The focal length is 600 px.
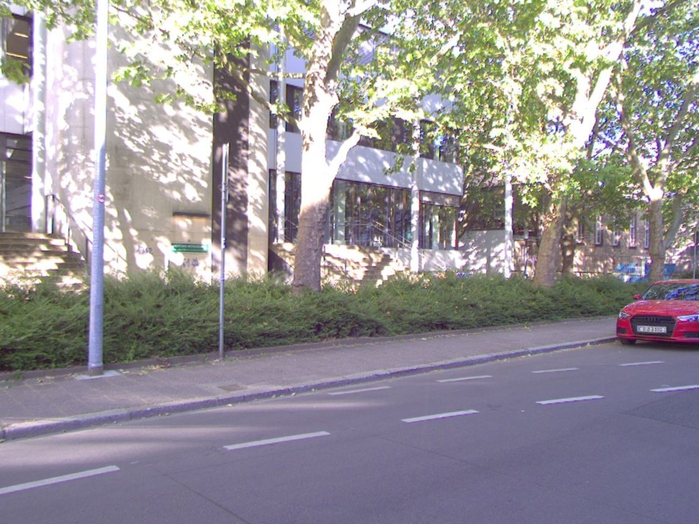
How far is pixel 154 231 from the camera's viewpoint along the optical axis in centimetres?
1696

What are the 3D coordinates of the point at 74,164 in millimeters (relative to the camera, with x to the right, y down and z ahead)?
(-7535, -2580, 15981)

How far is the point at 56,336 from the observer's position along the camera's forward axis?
7779 millimetres

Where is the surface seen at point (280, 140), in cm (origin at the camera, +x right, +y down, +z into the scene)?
(-247, -417, 2137)

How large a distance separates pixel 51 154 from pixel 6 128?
133 inches

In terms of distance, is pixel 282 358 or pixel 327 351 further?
pixel 327 351

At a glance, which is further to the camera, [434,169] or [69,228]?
[434,169]

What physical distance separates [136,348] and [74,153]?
9675 mm

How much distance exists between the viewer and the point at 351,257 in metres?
22.2

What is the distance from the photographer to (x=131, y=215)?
16.5 m

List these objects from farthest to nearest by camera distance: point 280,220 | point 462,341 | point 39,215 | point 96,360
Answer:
point 280,220 > point 39,215 > point 462,341 > point 96,360

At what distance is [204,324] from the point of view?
936 centimetres

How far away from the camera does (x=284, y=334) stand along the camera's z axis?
1032 cm

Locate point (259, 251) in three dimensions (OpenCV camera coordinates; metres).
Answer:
(-2.98, -0.32, 19.62)

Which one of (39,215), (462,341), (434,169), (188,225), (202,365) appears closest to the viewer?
(202,365)

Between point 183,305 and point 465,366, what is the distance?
15.4ft

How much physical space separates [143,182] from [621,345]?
499 inches

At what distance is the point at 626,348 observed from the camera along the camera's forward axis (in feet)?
41.7

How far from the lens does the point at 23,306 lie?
27.3ft

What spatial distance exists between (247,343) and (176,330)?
129cm

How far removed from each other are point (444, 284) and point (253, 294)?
6341 millimetres

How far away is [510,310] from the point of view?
1520 centimetres

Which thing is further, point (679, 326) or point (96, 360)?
point (679, 326)
